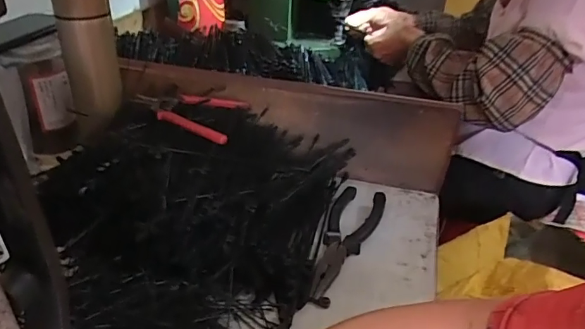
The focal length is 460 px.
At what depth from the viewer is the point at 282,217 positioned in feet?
1.675

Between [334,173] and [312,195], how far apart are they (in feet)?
0.177

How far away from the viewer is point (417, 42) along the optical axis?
0.881 m

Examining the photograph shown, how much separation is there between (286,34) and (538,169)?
572 mm

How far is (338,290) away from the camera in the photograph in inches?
17.33

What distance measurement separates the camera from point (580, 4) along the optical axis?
2.354 ft

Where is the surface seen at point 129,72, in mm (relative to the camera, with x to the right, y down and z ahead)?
(-219, -122, 611)

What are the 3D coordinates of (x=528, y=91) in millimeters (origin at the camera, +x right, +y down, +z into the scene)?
(365, -111, 764)

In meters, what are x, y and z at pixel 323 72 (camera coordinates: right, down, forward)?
(0.056, -0.174, 0.910)

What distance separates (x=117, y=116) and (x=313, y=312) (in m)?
0.318

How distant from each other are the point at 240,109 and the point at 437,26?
0.663 meters

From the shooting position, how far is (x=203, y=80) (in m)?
0.613

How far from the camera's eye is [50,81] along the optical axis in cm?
57.6

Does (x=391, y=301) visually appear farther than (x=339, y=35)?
No

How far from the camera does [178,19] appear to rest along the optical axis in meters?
0.940

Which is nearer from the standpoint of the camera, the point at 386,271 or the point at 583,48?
the point at 386,271

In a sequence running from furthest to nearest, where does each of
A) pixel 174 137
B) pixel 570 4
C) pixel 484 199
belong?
1. pixel 484 199
2. pixel 570 4
3. pixel 174 137

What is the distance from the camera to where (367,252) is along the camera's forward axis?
0.497 meters

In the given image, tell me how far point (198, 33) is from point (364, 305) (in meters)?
0.698

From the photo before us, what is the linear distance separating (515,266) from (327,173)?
264mm

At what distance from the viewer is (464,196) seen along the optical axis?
0.946 m

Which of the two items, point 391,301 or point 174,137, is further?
point 174,137

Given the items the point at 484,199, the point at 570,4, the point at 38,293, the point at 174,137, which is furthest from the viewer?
the point at 484,199
